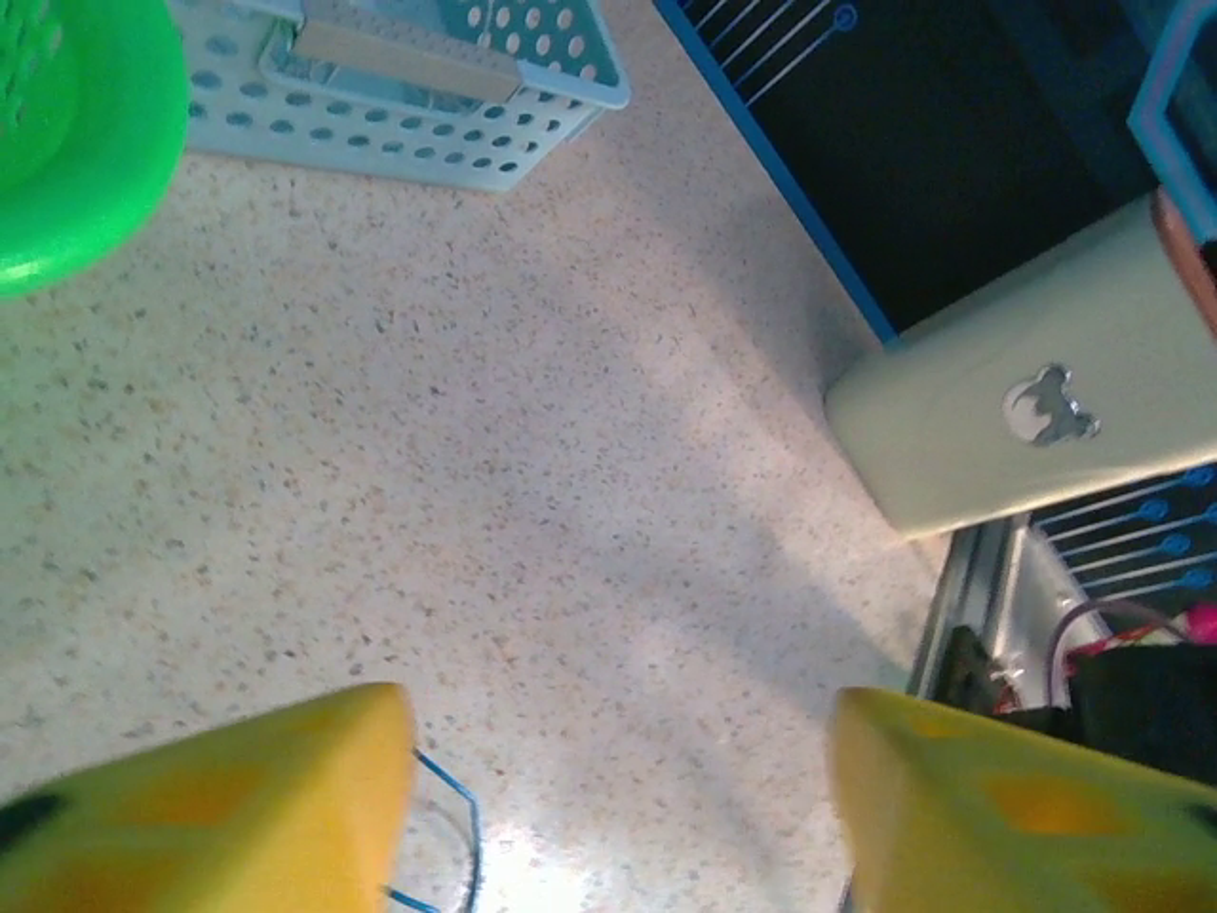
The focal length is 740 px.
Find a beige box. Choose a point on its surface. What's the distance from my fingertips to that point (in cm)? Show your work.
Where the fingertips would meet: pixel (618, 727), depth ≈ 9.3 cm
Beige box: pixel (1027, 400), depth ≈ 40.8 cm
Ahead = object depth - fingertip depth = 40.8 - 9.3 = 31.5 cm
Right of the fingertips ≈ 23.2 cm
Down from the fingertips ≈ -6.5 cm
Straight-line distance = sqrt(ahead^2 + right^2 + down^2) = sqrt(31.5^2 + 23.2^2 + (-6.5)^2) = 39.7 cm
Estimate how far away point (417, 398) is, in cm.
28.4
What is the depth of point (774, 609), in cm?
37.7
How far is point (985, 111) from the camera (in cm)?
53.1
